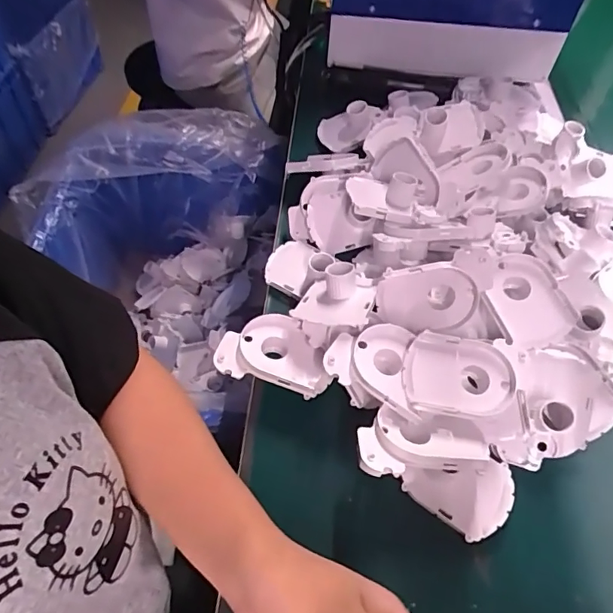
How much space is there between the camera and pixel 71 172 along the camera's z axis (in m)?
0.752

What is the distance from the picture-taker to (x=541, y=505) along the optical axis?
380 millimetres

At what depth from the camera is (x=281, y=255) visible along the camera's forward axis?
0.504 metres

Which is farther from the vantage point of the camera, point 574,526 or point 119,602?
point 574,526

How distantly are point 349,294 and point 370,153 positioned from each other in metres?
0.201

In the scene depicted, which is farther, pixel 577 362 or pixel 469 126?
pixel 469 126

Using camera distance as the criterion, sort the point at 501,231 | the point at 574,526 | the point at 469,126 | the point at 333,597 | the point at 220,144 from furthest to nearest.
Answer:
1. the point at 220,144
2. the point at 469,126
3. the point at 501,231
4. the point at 574,526
5. the point at 333,597

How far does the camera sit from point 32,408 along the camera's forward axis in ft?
0.833

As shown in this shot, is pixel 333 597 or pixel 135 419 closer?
pixel 333 597

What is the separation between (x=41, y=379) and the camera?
0.847 feet

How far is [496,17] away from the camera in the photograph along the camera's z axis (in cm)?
73.0

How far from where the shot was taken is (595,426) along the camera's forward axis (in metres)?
0.403

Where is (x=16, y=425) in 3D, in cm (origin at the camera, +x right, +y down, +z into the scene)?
(-14.3, 5.9, 23.8)

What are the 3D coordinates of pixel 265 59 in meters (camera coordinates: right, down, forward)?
(-0.091, -0.546, 1.070)

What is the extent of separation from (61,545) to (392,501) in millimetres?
234

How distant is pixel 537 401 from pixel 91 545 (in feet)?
1.131

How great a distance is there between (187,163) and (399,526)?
654 mm

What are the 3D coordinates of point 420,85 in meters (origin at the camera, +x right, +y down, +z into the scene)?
(0.157, -0.305, 0.668)

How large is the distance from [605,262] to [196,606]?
56.8cm

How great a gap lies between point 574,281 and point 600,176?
16.4cm

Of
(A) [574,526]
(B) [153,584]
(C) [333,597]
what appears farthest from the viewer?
(A) [574,526]

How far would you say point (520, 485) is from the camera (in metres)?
0.384

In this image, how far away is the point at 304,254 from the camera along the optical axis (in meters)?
0.510
